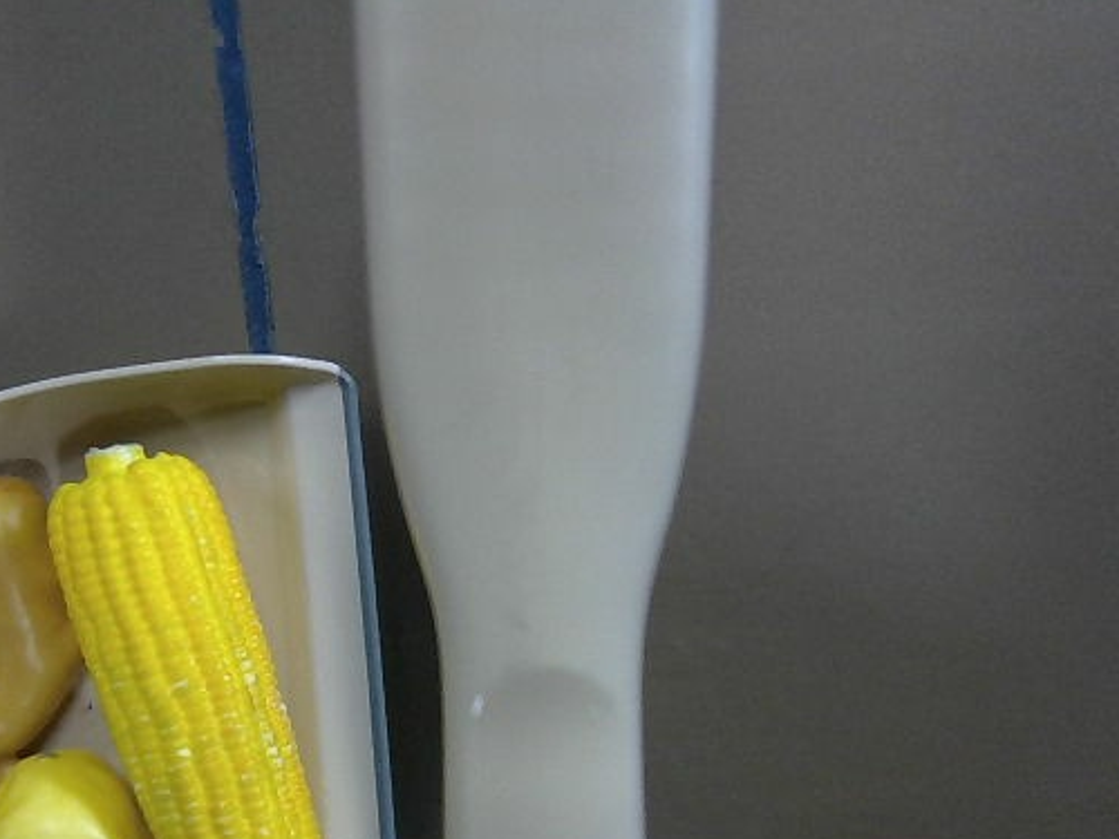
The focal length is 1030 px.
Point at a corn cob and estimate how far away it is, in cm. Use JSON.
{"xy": [142, 544], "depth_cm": 28.6}
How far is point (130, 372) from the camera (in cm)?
31.8
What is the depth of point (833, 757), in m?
0.334
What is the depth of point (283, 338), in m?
0.341
